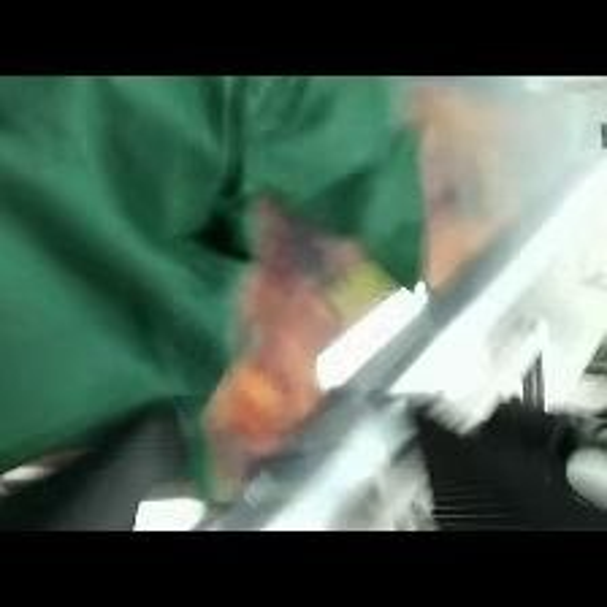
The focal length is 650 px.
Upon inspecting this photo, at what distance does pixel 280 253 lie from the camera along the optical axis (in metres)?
0.454

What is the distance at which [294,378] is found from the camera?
48.3cm

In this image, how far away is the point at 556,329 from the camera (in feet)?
2.838

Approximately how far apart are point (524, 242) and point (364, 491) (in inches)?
15.55

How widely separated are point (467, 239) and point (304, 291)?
0.920 feet

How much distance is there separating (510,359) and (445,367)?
6.34 inches

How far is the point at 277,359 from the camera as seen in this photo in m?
0.466

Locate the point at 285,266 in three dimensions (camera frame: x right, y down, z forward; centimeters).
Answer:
(0.2, -3.3, 46.0)

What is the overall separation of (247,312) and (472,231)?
0.352m

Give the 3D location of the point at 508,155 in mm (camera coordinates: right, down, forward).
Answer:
(254, -179, 733)

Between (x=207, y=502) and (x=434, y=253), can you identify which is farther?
(x=434, y=253)

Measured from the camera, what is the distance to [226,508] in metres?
0.442

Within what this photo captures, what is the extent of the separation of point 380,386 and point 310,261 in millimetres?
154

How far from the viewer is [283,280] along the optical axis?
0.460 metres

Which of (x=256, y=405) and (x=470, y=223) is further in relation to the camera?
(x=470, y=223)

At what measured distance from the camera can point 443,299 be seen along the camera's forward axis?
25.91 inches

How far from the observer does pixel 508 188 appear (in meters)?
0.745

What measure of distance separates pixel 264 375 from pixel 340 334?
90 mm

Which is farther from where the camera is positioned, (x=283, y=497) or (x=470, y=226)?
(x=470, y=226)

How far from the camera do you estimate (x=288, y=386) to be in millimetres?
478

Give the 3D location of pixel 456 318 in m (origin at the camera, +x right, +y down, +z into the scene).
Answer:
(0.175, 0.004, 0.657)
